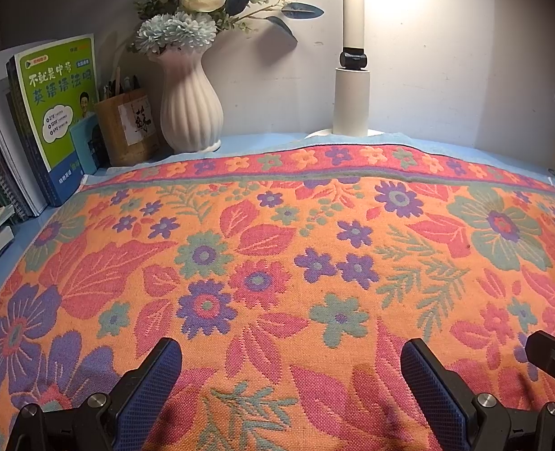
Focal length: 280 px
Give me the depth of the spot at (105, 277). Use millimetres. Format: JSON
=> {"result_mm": 188}
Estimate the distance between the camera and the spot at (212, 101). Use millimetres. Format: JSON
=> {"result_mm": 363}
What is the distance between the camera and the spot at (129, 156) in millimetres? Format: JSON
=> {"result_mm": 398}
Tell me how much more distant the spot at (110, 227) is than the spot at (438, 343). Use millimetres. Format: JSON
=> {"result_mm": 114}
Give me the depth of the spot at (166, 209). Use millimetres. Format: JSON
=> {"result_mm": 259}
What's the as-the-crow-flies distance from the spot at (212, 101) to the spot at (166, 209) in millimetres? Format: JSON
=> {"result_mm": 193}
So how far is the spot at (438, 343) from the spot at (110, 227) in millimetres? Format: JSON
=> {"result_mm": 291}
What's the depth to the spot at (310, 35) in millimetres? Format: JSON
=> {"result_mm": 352}
